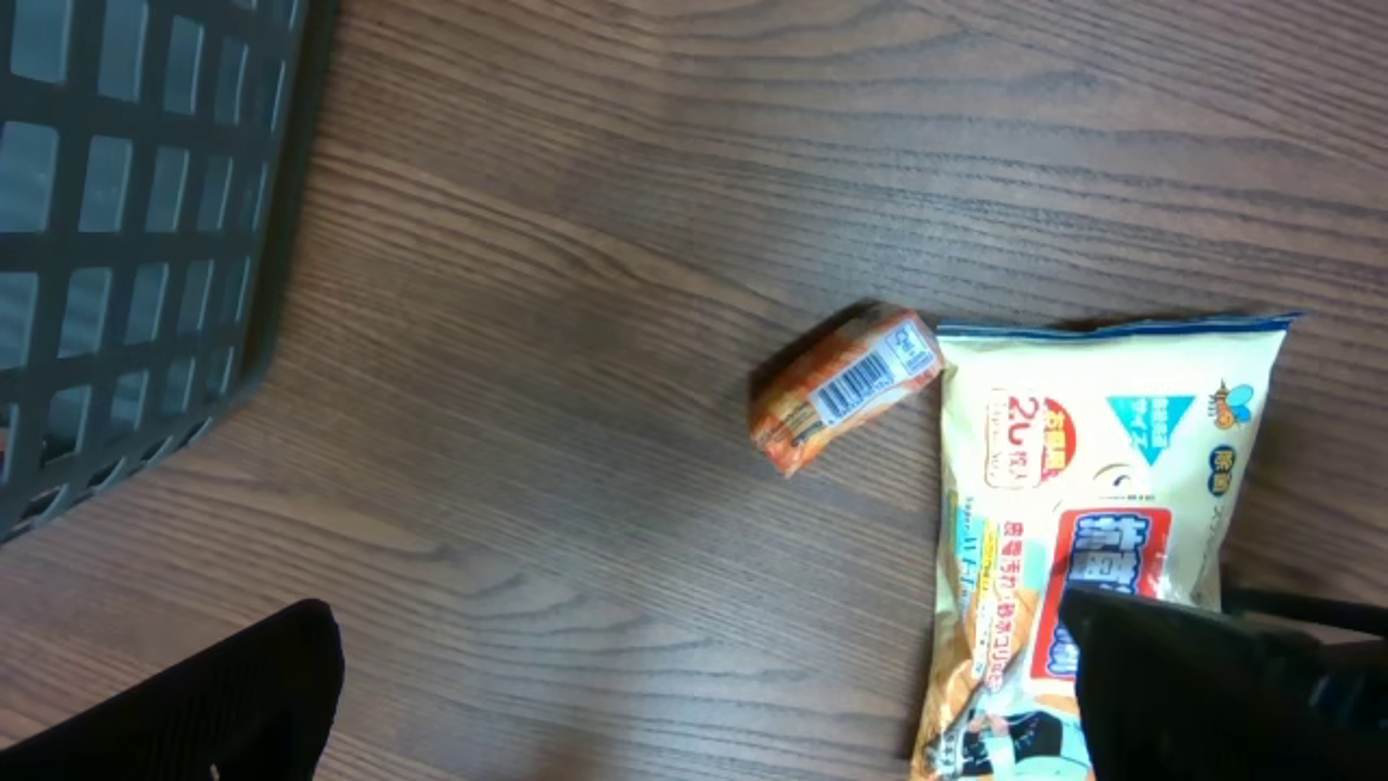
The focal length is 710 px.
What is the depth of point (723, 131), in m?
0.288
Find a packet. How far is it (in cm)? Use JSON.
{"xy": [875, 361], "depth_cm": 25.0}
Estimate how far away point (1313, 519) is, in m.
0.303
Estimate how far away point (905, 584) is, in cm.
32.2
